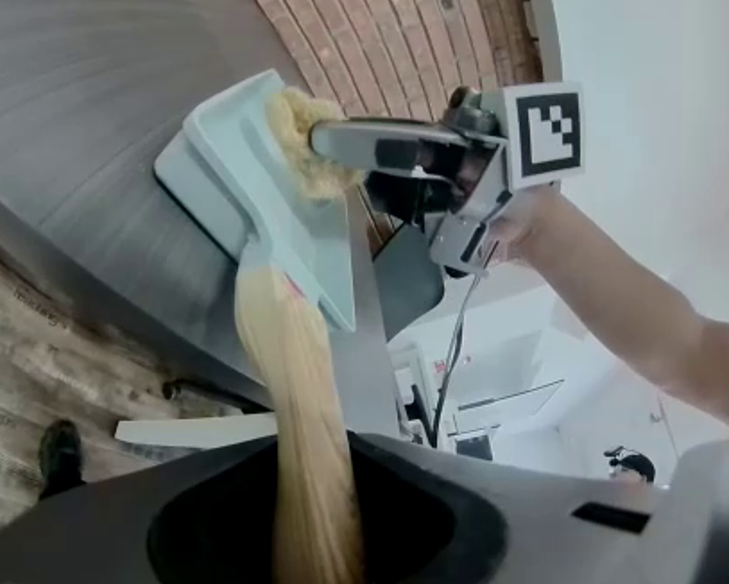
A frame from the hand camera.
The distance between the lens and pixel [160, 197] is 9.0 centimeters.
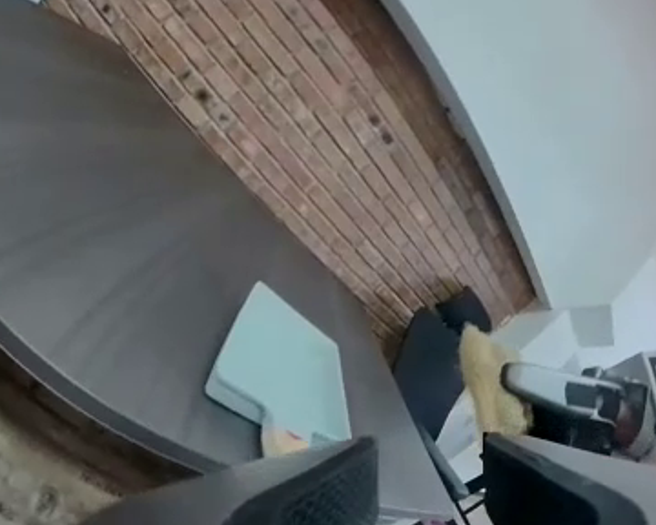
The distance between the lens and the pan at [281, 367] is 29.4 centimeters.
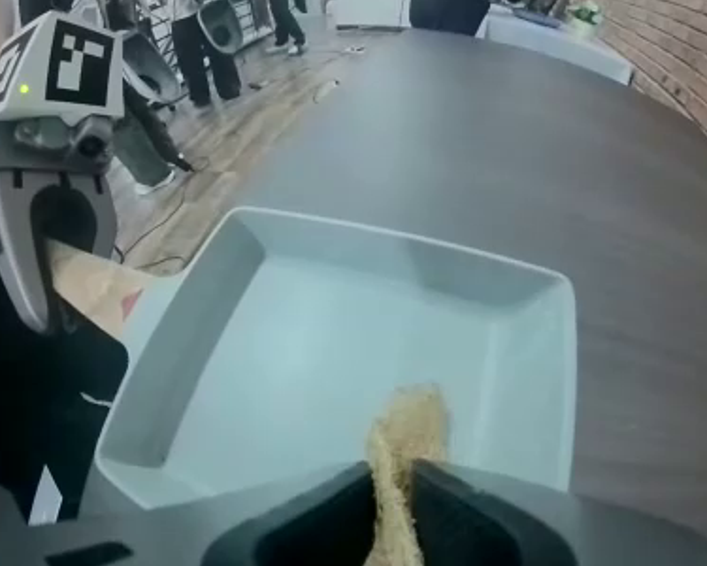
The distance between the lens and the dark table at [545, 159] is 24.3 centimeters.
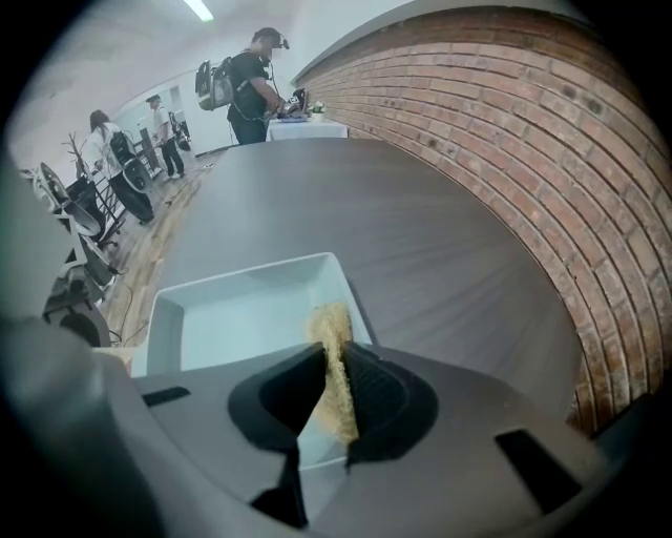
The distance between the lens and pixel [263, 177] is 33.8 centimeters.
